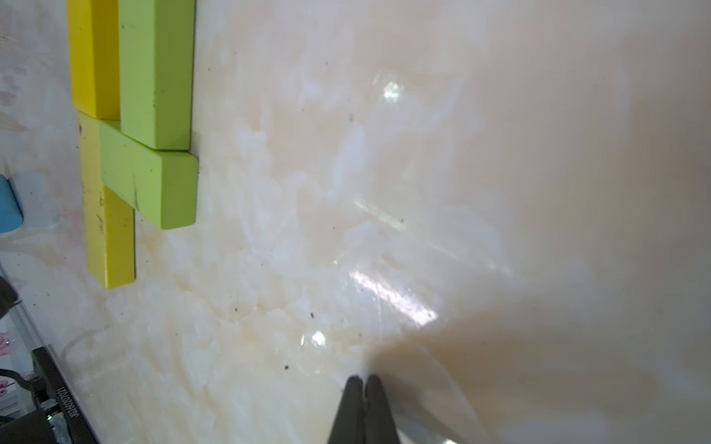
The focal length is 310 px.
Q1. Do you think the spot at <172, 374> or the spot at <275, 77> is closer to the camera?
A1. the spot at <275, 77>

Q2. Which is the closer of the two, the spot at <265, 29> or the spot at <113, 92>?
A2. the spot at <265, 29>

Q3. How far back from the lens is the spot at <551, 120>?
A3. 6.1 cm

